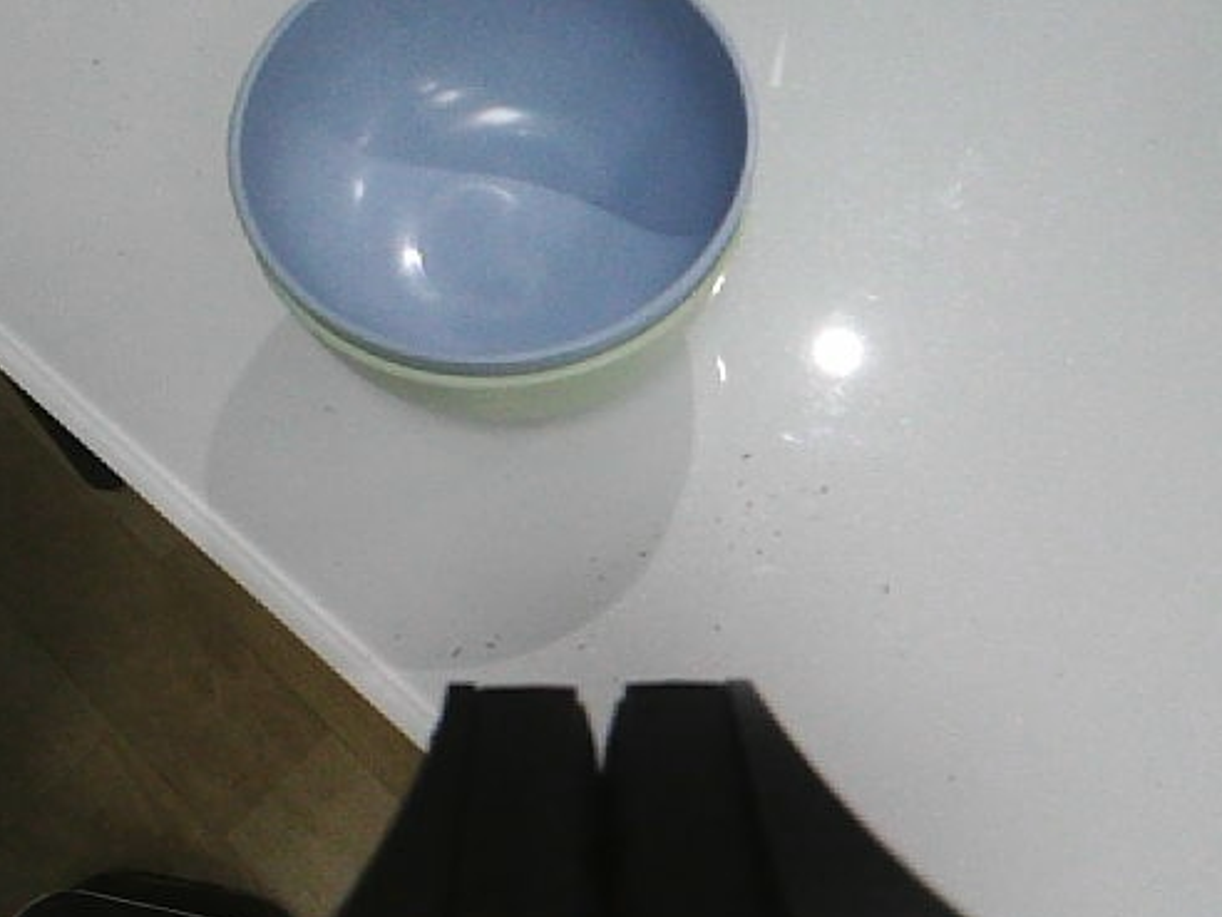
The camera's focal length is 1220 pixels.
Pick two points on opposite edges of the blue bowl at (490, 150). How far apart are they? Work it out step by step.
True size ≈ 13.0 cm
Edges: (232, 152), (751, 152)
Size in pixels = 751 − 232 = 519 px
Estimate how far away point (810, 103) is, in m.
0.41
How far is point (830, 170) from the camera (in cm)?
39.3
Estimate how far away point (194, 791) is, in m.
1.07
